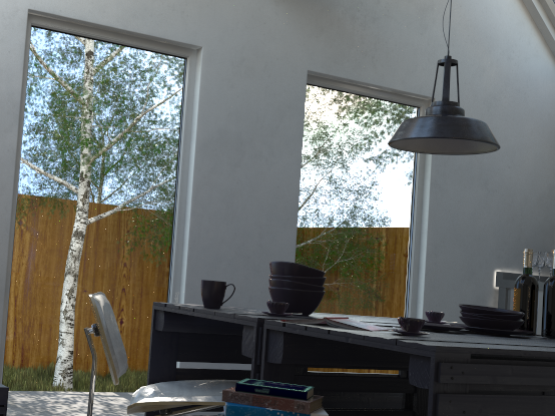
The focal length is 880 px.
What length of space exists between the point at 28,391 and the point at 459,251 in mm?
2890

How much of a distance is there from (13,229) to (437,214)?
2.71m

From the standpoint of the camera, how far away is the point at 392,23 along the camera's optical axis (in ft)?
17.9

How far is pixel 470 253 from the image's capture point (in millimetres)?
5786

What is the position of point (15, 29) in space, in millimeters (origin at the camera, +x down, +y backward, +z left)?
(-855, -4067, 1238)

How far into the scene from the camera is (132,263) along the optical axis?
4.50 meters

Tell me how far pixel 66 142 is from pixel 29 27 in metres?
0.59

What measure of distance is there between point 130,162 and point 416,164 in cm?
196

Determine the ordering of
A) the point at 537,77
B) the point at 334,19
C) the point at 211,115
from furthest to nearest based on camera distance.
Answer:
the point at 537,77
the point at 334,19
the point at 211,115

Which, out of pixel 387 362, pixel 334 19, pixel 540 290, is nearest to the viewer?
pixel 387 362

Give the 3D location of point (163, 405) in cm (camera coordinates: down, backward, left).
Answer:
(72, -314, 42)

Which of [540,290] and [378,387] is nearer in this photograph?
[378,387]

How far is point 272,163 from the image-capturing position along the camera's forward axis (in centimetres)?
492

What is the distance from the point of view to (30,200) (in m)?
4.18

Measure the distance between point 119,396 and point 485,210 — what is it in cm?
274

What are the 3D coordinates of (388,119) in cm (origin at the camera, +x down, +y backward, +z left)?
(-54, -552, -66)

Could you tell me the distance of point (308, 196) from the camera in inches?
203

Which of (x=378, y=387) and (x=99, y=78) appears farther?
(x=99, y=78)

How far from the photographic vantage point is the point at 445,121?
352 cm

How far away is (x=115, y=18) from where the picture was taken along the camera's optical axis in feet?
14.4

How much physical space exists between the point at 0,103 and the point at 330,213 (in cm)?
208

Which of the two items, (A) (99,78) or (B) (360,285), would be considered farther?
(B) (360,285)

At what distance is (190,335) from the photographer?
12.2ft
